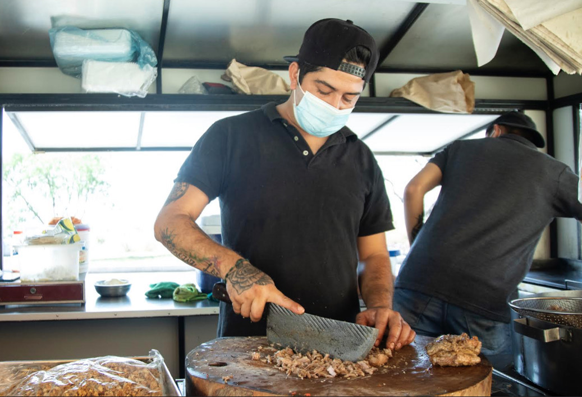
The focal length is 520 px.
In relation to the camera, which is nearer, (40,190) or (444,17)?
(444,17)

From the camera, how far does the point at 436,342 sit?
4.77ft

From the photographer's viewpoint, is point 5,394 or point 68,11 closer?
point 5,394

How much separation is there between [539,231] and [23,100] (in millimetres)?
3265

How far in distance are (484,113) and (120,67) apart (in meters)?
2.69

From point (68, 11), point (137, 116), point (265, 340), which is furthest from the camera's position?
point (137, 116)

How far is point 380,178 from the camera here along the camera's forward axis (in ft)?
6.59

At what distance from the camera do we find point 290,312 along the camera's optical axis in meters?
1.46

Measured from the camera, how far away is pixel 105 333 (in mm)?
3354

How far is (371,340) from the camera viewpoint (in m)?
1.40

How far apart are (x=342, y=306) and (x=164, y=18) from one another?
2.18m

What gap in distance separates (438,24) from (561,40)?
180cm

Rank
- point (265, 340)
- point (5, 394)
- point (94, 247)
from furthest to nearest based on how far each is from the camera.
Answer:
1. point (94, 247)
2. point (265, 340)
3. point (5, 394)

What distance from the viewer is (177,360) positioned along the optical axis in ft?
11.3

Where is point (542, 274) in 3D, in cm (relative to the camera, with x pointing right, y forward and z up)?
(187, 384, -56)

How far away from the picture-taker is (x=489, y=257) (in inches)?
102

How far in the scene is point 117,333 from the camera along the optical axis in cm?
336

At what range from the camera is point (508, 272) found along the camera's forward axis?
103 inches

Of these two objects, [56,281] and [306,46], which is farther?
[56,281]

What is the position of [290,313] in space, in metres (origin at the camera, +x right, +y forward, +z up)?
(0.00, 1.46, -0.32)

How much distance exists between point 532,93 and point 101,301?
12.2ft

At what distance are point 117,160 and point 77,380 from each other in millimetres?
3332

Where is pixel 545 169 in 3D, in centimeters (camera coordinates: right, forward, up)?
(130, 265, 15)
